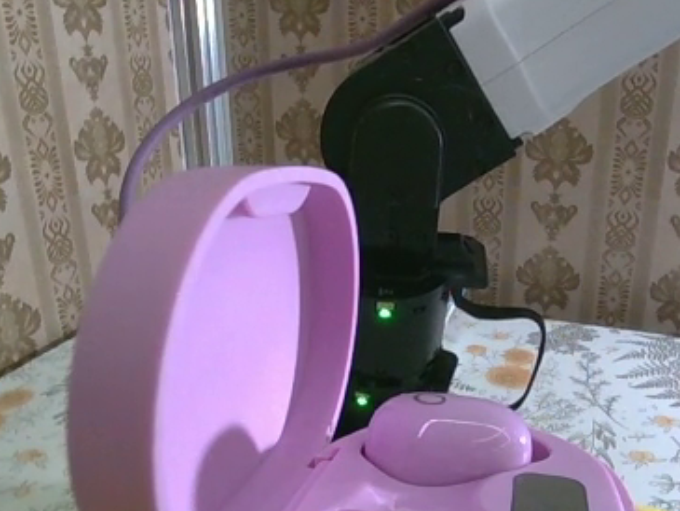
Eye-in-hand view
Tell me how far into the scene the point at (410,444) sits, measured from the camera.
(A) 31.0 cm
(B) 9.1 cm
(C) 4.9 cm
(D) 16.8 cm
(B)
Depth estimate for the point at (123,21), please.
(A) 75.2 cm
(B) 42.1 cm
(A)
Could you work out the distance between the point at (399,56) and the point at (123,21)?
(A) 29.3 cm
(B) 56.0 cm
(B)
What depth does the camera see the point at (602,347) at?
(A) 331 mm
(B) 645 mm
(B)
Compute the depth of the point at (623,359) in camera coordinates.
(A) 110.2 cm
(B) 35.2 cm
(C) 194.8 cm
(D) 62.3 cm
(D)
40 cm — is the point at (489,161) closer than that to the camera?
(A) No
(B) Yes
(B)
